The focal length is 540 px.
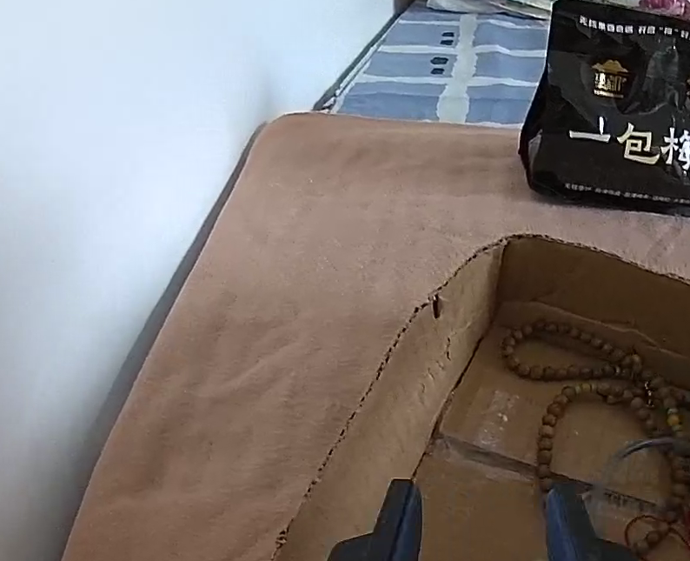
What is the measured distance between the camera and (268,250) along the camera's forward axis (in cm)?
35.8

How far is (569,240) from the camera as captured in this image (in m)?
0.341

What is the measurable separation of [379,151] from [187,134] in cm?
16.0

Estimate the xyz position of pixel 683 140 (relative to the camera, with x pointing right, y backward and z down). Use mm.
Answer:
(236, -325, -112)

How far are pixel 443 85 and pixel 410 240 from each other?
0.342 metres

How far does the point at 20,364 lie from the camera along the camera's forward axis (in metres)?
0.226

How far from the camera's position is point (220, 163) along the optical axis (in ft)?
1.367

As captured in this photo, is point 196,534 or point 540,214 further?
point 540,214

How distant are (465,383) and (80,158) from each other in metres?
0.237

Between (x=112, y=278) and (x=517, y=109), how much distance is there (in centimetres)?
43.6

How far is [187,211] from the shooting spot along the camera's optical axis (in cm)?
37.5

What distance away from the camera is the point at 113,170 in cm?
29.4

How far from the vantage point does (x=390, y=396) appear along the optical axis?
0.195m

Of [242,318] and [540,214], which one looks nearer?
[242,318]

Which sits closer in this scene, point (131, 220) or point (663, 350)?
point (663, 350)

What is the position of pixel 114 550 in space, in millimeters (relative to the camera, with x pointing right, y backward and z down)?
(-113, -207, 114)

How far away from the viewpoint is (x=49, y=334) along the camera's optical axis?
0.813 ft

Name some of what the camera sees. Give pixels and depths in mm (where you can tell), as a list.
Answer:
- open cardboard box (653,301): 222 mm
- thin blue bangle (640,449)
- black bag (670,136): 326 mm
